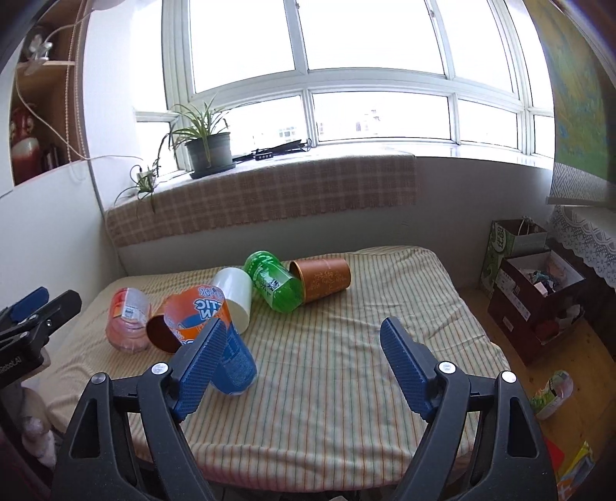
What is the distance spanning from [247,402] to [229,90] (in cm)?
135.0

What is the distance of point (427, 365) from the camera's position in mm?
72

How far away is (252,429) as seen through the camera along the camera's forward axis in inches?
7.74

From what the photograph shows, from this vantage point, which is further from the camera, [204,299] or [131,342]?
[131,342]

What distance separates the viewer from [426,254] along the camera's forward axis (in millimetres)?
431

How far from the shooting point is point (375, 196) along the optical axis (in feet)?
1.753

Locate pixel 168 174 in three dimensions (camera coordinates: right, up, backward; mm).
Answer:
(-711, 433, -1045)

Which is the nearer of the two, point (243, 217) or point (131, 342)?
point (131, 342)

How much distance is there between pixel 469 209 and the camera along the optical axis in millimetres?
541

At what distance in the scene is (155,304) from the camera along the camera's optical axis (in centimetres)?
41.5

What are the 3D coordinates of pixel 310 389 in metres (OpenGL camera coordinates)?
(0.008, -0.149, -0.237)

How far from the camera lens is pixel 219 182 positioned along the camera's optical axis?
52.9 cm

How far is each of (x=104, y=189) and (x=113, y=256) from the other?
0.229 metres

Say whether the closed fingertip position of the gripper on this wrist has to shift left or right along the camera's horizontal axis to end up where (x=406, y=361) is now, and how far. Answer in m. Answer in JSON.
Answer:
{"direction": "right", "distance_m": 0.039}

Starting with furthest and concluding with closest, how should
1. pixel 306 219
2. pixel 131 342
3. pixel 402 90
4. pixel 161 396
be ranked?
pixel 402 90, pixel 306 219, pixel 131 342, pixel 161 396

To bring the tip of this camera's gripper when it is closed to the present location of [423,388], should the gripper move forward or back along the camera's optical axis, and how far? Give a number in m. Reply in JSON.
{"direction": "back", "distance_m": 0.065}

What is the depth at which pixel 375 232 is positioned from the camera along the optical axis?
1.888 ft

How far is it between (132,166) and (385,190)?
0.881 meters

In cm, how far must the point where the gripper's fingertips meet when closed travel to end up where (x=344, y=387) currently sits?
15.6

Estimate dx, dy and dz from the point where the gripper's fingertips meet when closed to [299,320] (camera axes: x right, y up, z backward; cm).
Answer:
(-0.7, -5.7, -21.4)

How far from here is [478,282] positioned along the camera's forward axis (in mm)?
653

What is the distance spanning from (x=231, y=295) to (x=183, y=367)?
0.795 feet

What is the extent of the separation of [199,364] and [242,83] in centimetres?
134.9

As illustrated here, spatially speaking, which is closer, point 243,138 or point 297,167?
point 297,167

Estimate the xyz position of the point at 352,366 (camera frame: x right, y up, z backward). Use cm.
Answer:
(5.8, -12.9, -25.6)

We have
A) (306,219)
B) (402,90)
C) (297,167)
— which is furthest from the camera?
(402,90)

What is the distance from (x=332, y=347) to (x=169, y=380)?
0.248 m
